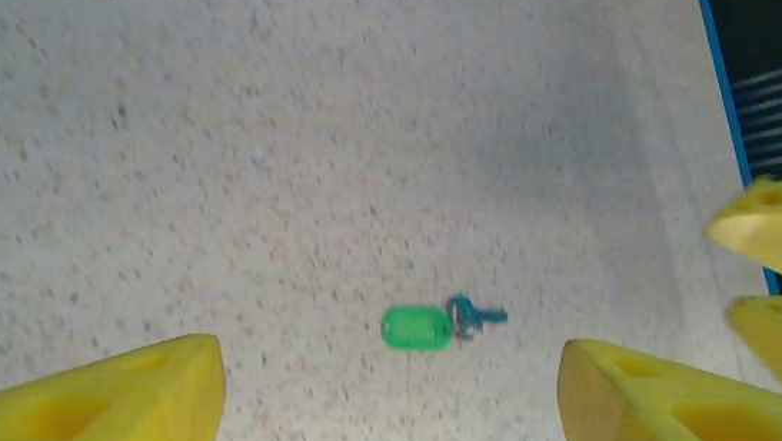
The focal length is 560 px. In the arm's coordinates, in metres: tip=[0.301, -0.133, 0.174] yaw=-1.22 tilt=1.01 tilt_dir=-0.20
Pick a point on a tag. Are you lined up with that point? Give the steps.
Tag: at (415, 328)
Where the gripper would land if lowered vertically: (118, 358)
Error right in the picture ≈ 0.151 m
Error up in the picture ≈ 0.017 m
Picture right, in the arm's axes = (cos(yaw), sin(yaw)) = (cos(-1.22), sin(-1.22)) = (0.344, -0.939)
Picture up, in the arm's axes = (-sin(yaw), cos(yaw)) = (0.939, 0.344)
Move = error right · picture right + error up · picture up = 0.151 · (0.344, -0.939) + 0.017 · (0.939, 0.344) = (0.068, -0.136) m
Target = tip + move = (0.301, -0.133) + (0.068, -0.136) = (0.369, -0.269) m
Distance to move = √(0.068² + (-0.136)²) = 0.152 m
Lined up (within 0.02 m)? 0.152 ≥ 0.02, so no
